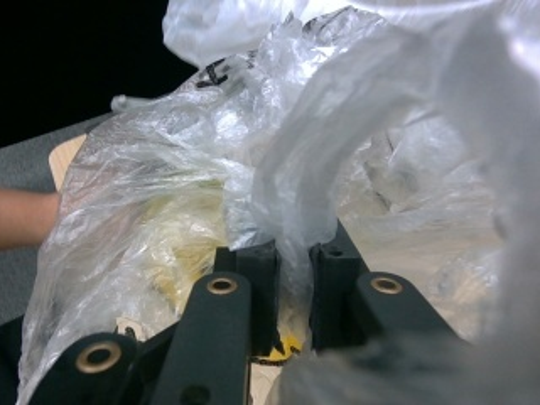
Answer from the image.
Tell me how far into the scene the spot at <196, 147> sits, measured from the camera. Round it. The spot at <196, 147> sits about 16 centimeters away.
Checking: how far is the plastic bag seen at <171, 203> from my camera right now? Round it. About 15 centimeters from the camera.
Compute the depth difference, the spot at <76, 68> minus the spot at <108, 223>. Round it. 91 centimeters farther.
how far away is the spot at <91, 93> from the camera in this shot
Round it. Somewhere near 114 centimeters.
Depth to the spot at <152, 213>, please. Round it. Approximately 14 centimeters.
